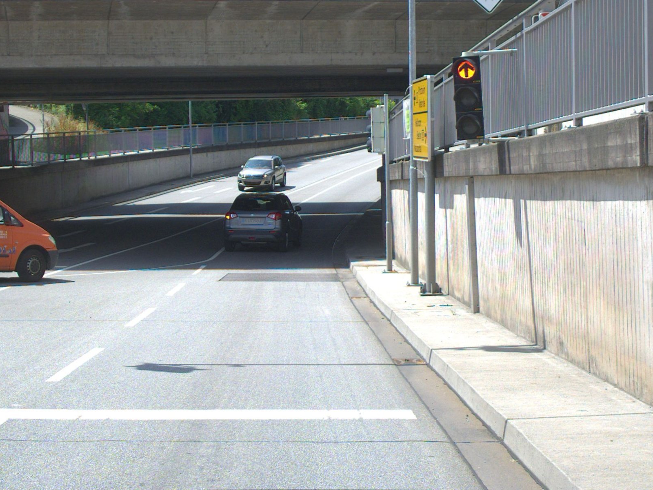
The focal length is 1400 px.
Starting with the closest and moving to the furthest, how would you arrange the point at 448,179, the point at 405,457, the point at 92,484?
the point at 92,484 → the point at 405,457 → the point at 448,179

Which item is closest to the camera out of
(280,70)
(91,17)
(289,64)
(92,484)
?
(92,484)

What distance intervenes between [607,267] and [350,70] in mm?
33029

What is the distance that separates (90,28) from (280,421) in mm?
26671

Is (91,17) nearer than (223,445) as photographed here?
No

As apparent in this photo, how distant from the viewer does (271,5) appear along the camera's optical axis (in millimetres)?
34549

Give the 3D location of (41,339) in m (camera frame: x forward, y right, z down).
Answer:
(16.23, -3.32, 1.10)

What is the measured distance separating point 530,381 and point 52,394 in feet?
12.8

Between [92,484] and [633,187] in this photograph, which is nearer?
[92,484]

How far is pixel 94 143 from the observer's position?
6299 cm

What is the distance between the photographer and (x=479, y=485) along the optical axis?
7.88m

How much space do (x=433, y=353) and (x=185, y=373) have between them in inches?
120

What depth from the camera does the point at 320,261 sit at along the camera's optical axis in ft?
110

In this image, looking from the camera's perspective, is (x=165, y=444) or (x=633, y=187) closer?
(x=165, y=444)

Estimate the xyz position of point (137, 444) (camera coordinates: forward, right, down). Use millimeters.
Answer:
(9104, -1232, 1295)

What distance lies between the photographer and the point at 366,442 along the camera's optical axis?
9249mm

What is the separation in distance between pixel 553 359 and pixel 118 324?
7253 mm

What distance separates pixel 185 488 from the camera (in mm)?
7736

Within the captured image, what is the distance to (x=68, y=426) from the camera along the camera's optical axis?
9939mm

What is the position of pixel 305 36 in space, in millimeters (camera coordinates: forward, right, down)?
(36459, -546, -5407)

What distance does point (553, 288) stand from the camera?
13.6 metres

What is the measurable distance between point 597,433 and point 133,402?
3.95 meters

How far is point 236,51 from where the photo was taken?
119 feet
